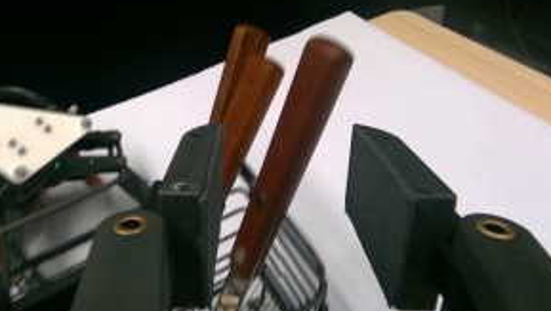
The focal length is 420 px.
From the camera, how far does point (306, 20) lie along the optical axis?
124.7 centimetres

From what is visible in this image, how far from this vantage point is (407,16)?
22.82 inches

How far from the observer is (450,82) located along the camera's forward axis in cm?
43.9

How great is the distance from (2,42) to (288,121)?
0.97 meters

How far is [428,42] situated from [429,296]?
1.665 feet

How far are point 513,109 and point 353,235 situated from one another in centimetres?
21.4

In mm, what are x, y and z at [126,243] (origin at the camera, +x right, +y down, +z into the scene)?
(-23, 14, 64)

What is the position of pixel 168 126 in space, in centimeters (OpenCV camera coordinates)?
(-11.0, -3.0, 41.8)

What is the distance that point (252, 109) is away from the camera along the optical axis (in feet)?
0.53

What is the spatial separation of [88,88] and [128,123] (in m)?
0.70

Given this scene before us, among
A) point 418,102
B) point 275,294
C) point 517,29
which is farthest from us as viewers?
point 517,29

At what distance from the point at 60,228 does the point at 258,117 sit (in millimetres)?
254

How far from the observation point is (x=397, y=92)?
433mm

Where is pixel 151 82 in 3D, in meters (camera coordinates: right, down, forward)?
(-0.343, -0.200, 1.107)

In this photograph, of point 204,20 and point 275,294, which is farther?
point 204,20

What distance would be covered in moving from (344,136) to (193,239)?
33.1cm

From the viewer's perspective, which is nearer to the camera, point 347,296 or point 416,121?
point 347,296

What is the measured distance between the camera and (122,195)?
357 millimetres

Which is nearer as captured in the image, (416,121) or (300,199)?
(300,199)

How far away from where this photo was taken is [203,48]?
44.14 inches

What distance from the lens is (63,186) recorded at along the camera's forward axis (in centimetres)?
36.9

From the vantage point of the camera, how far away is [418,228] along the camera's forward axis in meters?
0.07

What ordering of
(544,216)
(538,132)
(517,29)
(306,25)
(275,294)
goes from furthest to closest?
1. (517,29)
2. (306,25)
3. (538,132)
4. (544,216)
5. (275,294)
